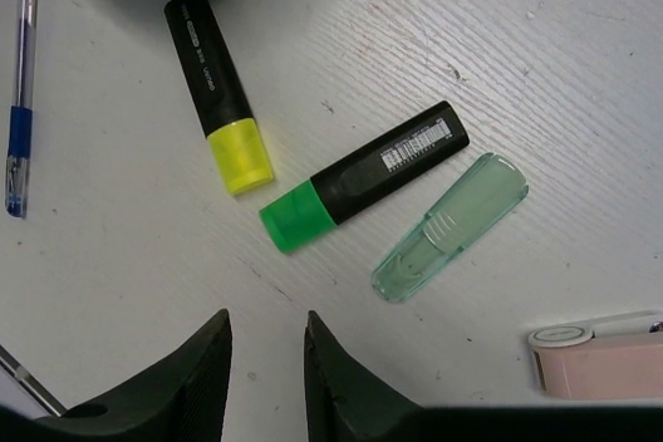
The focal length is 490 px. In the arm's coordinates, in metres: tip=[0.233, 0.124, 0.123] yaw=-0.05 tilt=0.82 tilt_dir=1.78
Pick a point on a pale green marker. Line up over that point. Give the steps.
Pale green marker: at (451, 226)
Going straight down, the gripper lands at: (334, 278)
Error right in the picture ≈ 0.057 m
Error up in the picture ≈ 0.028 m
Picture right, in the arm's axes = (cos(yaw), sin(yaw)) = (cos(-0.05), sin(-0.05)) = (0.999, -0.050)
Picture up, in the arm's axes = (-sin(yaw), cos(yaw)) = (0.050, 0.999)
Move = error right × picture right + error up × picture up = 0.057 × (0.999, -0.050) + 0.028 × (0.050, 0.999) = (0.058, 0.025) m
Goal = tip + move = (0.233, 0.124) + (0.058, 0.025) = (0.291, 0.149) m
Length of the move = √(0.058² + 0.025²) = 0.063 m
Lined up to begin with (within 0.02 m)? 0.063 ≥ 0.02, so no
